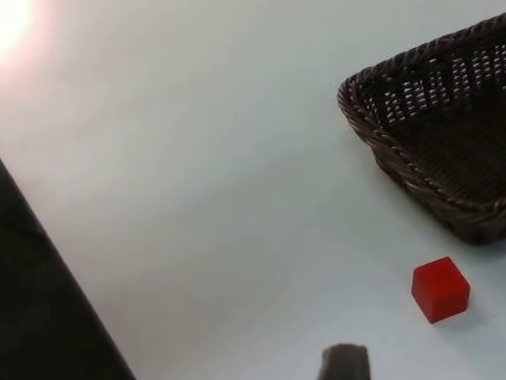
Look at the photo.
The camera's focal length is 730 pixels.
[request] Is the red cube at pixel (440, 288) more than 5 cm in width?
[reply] No.
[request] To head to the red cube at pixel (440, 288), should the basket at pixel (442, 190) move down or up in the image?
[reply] down
